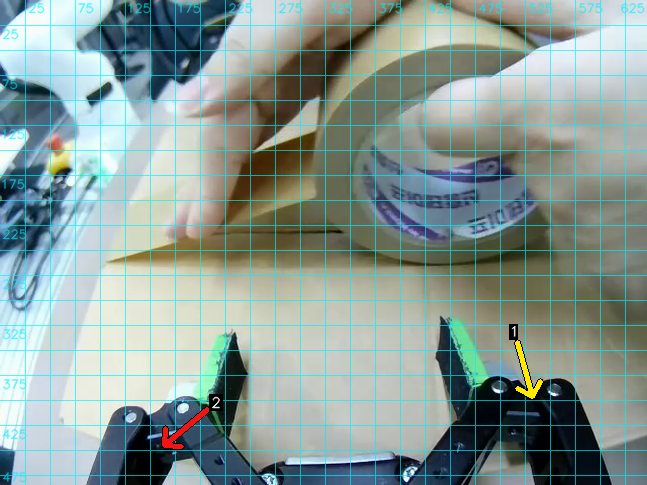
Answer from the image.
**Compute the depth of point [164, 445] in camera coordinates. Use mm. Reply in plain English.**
Looks like 87 millimetres.

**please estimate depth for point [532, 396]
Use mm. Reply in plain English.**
Its depth is about 87 millimetres.

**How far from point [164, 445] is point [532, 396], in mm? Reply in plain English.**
It comes to 105 millimetres.

